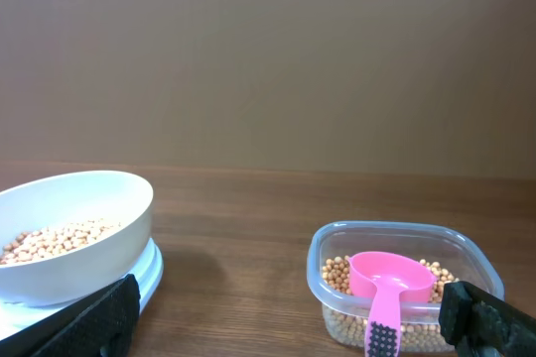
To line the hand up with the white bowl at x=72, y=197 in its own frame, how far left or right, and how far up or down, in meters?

left by 0.259 meters, then down by 0.103 meters

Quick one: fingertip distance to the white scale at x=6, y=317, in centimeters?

30.8 centimeters

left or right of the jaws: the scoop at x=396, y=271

right

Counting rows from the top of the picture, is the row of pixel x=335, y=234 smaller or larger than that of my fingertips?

smaller

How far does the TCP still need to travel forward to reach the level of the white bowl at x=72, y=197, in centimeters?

25.2 centimeters

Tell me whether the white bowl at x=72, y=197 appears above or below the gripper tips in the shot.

above

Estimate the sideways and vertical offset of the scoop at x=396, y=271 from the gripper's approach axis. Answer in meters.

right by 0.097 meters, then down by 0.142 meters

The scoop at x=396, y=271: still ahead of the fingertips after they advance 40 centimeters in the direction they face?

no

